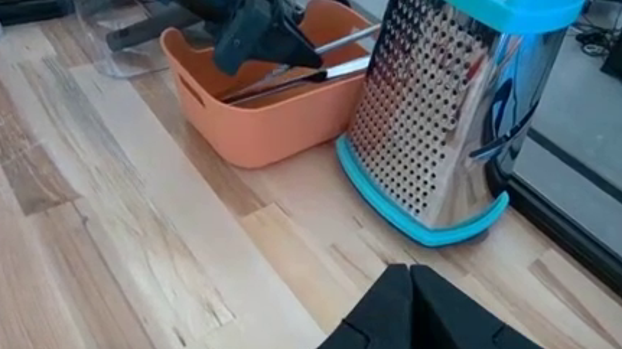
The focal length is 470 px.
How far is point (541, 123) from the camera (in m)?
2.173
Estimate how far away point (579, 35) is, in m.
2.917
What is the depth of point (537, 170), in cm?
192.1
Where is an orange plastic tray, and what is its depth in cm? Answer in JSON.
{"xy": [257, 131], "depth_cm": 38.5}
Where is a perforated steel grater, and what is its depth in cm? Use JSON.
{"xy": [485, 6], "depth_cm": 27.1}
